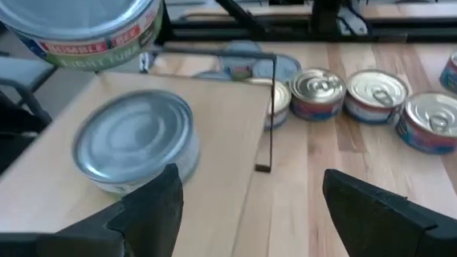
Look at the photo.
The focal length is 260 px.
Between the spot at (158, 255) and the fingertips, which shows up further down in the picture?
In the picture, the spot at (158, 255) appears further down.
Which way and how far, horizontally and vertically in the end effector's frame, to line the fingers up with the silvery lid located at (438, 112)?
The gripper should go 27 cm right and 4 cm down.
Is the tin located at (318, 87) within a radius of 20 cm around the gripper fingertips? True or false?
False.
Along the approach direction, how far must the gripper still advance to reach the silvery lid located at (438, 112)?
Around 24 cm forward.
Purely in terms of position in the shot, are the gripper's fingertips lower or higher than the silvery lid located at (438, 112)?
The gripper's fingertips are lower in the shot.
